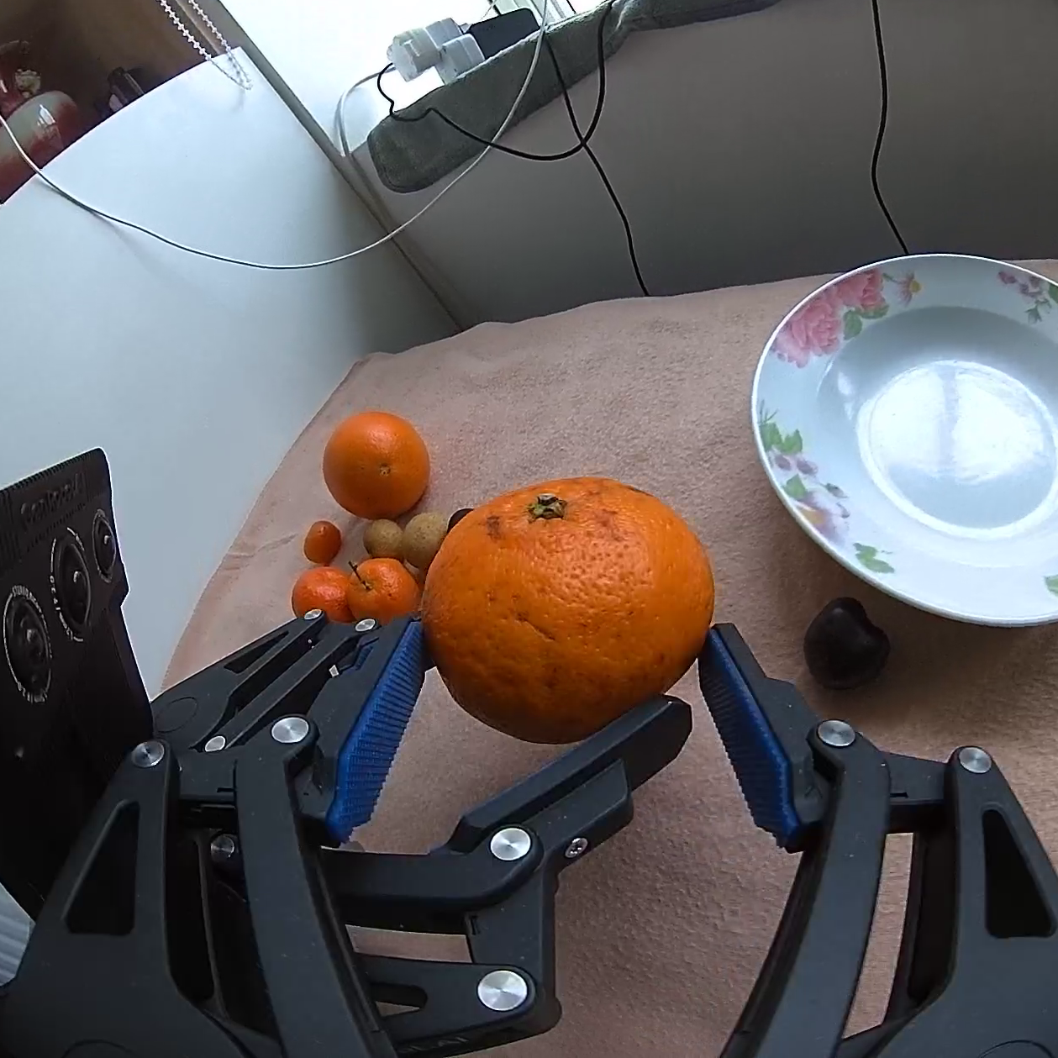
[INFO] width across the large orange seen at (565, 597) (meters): 0.064
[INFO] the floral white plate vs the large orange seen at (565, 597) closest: large orange
